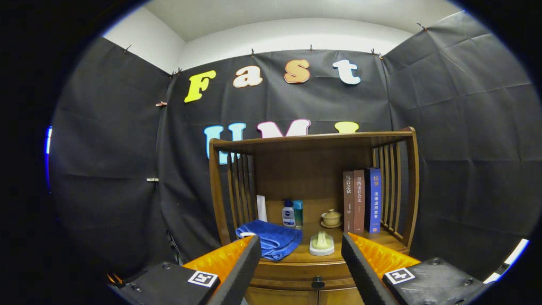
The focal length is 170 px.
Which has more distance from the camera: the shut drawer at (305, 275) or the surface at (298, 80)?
the surface at (298, 80)

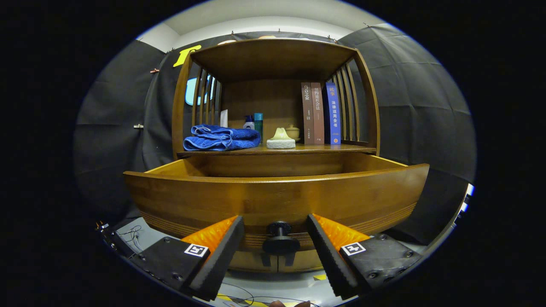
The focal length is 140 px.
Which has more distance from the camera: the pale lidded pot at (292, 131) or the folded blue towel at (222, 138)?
the pale lidded pot

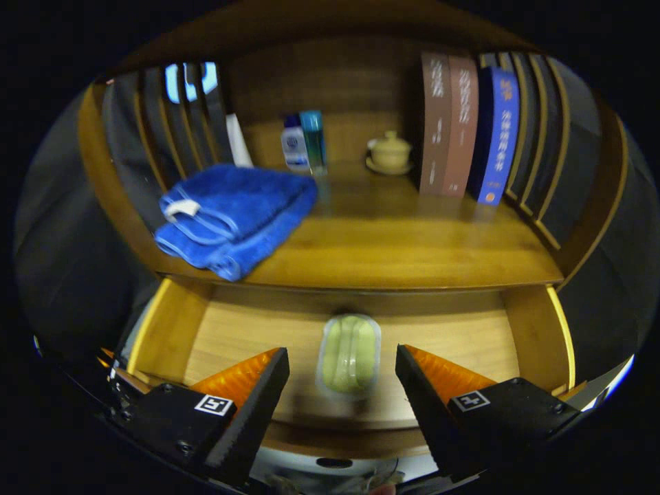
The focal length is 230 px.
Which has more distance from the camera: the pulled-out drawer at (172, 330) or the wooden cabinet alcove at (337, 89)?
the wooden cabinet alcove

